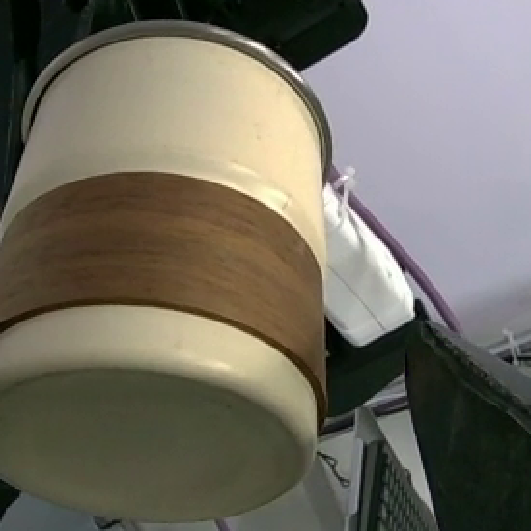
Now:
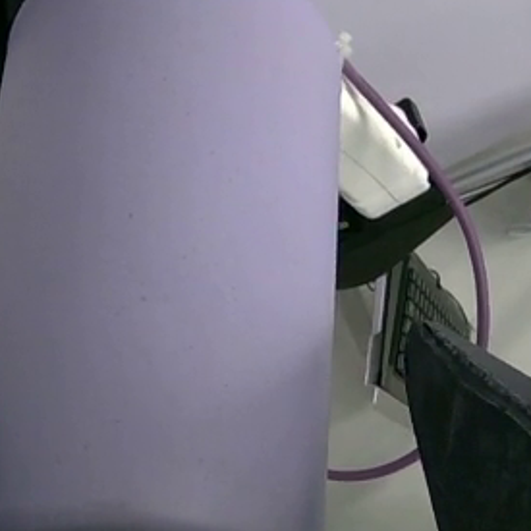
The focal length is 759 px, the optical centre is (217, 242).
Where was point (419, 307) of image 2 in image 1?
[394, 496]
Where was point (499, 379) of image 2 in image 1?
on the gripper
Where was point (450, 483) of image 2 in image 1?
on the gripper
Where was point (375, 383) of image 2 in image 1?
out of view
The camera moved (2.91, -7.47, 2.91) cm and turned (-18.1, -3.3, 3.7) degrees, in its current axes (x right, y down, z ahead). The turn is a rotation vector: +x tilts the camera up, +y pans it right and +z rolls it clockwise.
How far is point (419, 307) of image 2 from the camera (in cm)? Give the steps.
Same point in image 1: (394, 496)
Lens distortion: small
Corrected for the turn = (394, 496) rotated by (18.1, 3.3, -3.7) degrees = (439, 237)
Parallax in y = 237 - 307 = -70 px
Pixels from centre = 237 - 242 = -5 px
Depth = (focal length × move down - pixels from centre × move ahead) / parallax = (759 × (-7.47) - (-5) × 2.91) / (-70) = (-5669.73 - (-14.55)) / (-70) = -5655.18 / (-70) = 80.8 cm
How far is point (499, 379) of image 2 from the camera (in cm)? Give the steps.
Same point in image 1: it moves with the camera, so can't triangulate
Depth by eye ≈ 10.7 cm
